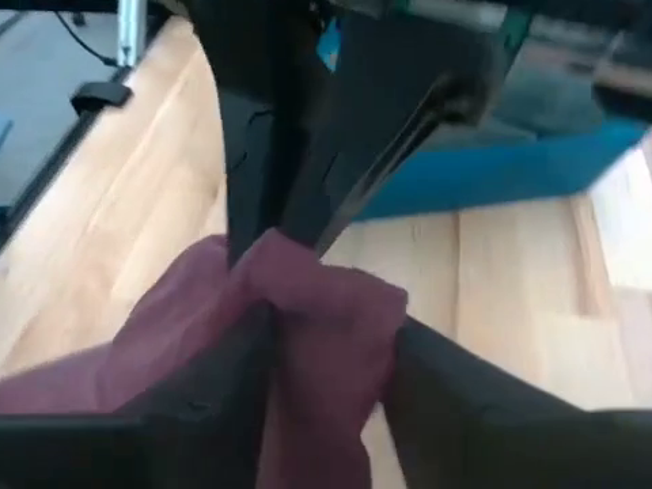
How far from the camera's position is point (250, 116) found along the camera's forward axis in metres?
0.101

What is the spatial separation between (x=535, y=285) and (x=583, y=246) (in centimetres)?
5.0

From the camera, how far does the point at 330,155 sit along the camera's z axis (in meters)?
0.098

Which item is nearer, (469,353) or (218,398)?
(218,398)

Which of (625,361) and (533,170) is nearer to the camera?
(625,361)

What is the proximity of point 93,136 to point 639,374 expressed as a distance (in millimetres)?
451

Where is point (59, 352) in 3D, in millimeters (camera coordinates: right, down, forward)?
(-173, 70, 268)

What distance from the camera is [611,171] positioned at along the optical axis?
0.357 metres

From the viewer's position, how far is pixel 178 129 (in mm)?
396

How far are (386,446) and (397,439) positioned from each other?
0.541 feet

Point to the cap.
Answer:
(110,374)

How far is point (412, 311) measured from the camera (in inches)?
11.27

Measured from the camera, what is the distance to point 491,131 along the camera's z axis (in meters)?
0.289

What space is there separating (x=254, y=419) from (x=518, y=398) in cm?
4.4

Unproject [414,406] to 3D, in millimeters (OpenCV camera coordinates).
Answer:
(16, 30, 82)

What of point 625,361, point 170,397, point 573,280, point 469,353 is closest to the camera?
point 170,397

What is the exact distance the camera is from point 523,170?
305 millimetres

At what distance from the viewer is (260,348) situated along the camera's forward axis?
81mm
